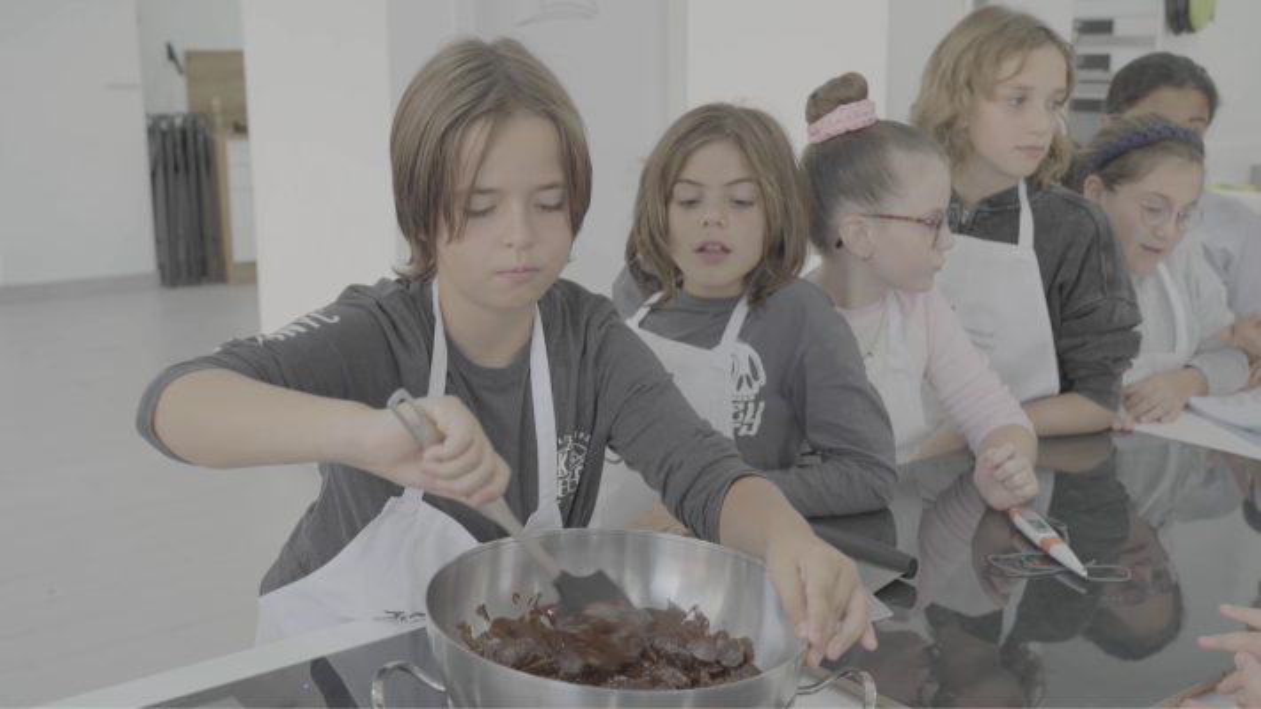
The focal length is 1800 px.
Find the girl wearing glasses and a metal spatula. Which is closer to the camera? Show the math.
Girl wearing glasses: at (898, 282), depth ~ 223.2 cm
Metal spatula: at (513, 527), depth ~ 152.5 cm
Comparison: 152.5 < 223.2
Answer: metal spatula
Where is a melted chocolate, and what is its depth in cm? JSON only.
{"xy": [616, 646], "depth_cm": 154.9}
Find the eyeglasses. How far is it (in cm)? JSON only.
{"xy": [1164, 213], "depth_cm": 256.9}
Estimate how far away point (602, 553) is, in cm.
161.6
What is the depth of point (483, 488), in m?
1.493
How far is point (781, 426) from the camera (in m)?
2.148
